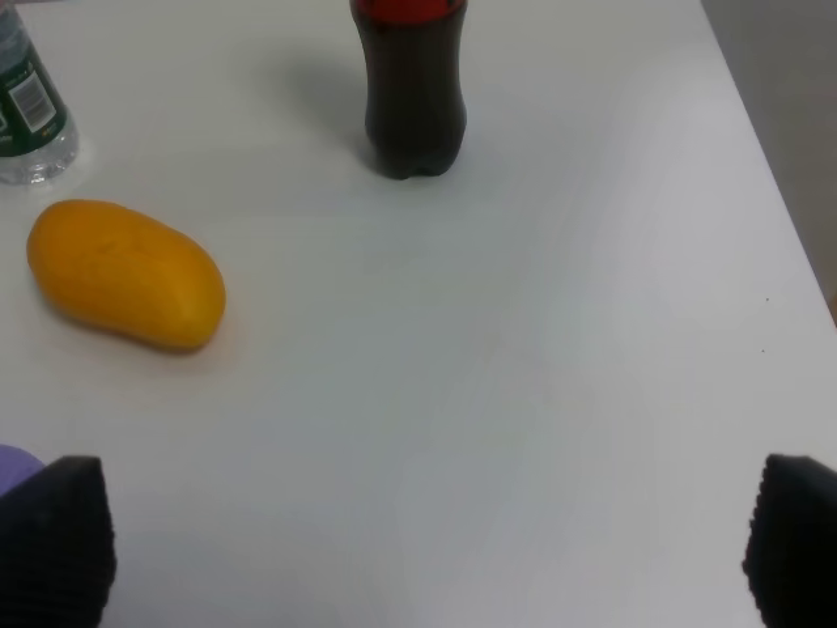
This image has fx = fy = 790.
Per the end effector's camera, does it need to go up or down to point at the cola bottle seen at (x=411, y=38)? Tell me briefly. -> The gripper should go up.
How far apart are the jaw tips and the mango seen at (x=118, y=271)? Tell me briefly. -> 323 mm.
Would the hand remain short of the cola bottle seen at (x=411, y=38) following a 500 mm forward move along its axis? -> No.
